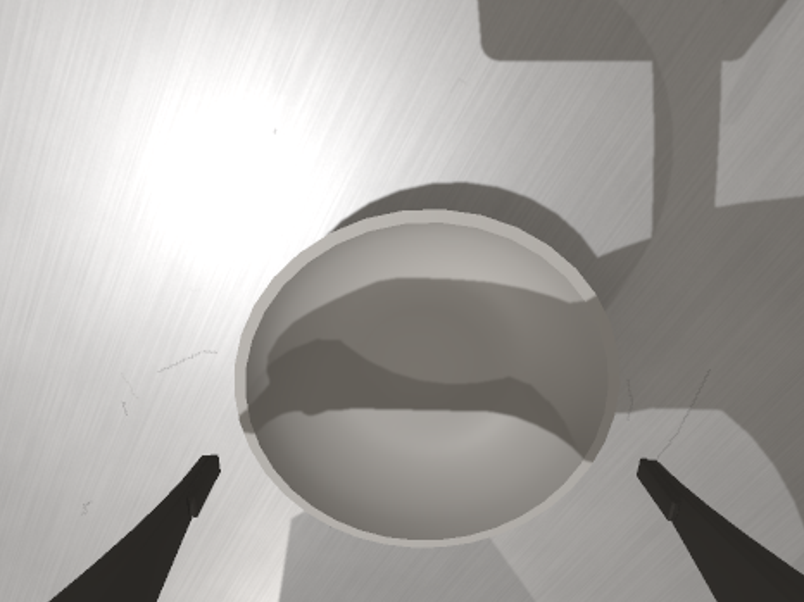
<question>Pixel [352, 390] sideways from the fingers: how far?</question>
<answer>left: 2.2 cm</answer>
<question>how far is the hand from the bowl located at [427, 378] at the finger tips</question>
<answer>3.7 cm</answer>
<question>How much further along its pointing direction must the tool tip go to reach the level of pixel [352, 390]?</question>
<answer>3.7 cm</answer>
